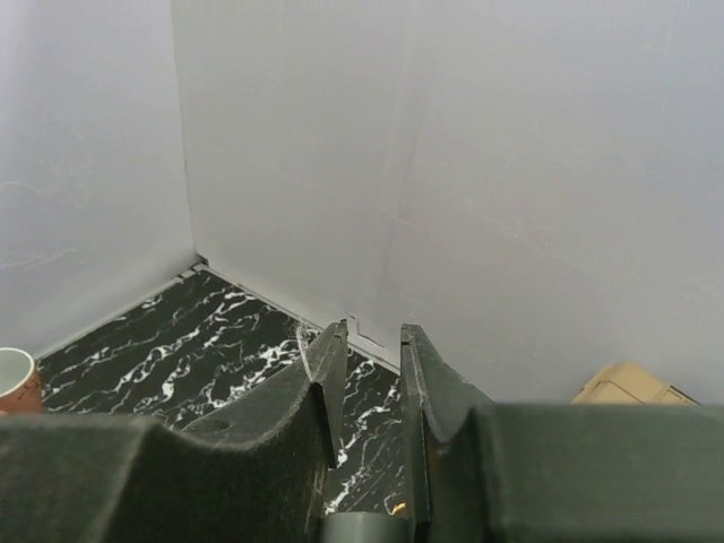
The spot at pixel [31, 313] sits 29 inches from the camera.
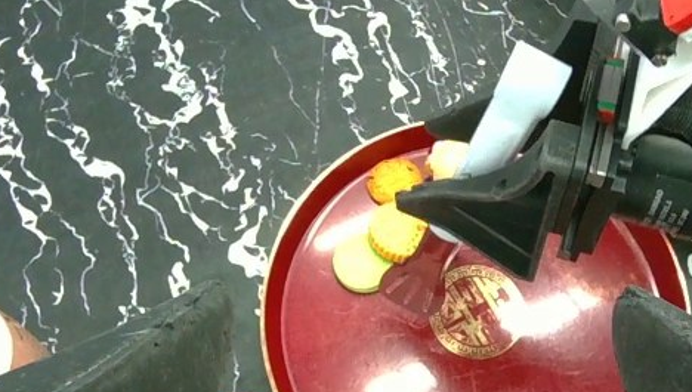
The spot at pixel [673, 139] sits 10 inches from the camera.
